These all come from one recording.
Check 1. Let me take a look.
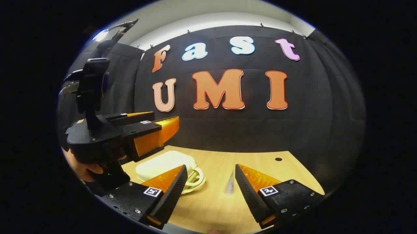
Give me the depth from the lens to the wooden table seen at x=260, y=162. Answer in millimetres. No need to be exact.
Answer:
571
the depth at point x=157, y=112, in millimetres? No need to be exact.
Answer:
883
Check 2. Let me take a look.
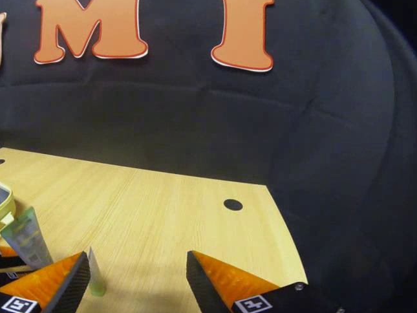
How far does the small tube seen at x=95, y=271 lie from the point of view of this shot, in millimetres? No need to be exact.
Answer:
241
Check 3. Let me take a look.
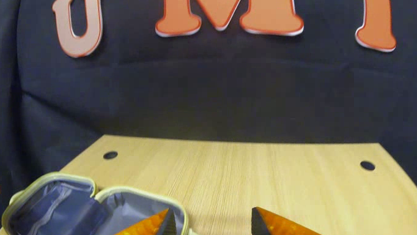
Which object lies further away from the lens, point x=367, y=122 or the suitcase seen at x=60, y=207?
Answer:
point x=367, y=122
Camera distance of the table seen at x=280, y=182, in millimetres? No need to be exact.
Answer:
449
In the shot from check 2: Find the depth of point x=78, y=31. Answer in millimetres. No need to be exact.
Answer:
376
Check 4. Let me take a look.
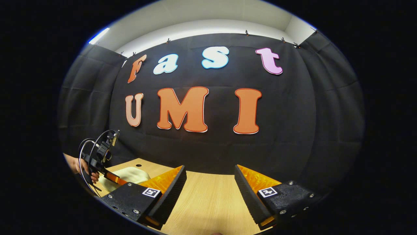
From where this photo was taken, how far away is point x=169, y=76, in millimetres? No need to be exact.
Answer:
647
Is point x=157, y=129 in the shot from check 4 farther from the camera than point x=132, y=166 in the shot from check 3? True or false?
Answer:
true
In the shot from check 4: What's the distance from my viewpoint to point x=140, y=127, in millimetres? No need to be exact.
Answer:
704
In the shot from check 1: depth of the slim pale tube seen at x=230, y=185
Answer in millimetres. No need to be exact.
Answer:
388
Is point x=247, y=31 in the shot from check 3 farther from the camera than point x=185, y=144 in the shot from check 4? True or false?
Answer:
false
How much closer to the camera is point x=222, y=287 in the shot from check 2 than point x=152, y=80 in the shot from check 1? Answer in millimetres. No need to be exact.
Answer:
751
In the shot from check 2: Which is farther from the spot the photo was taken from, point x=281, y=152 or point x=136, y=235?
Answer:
point x=281, y=152
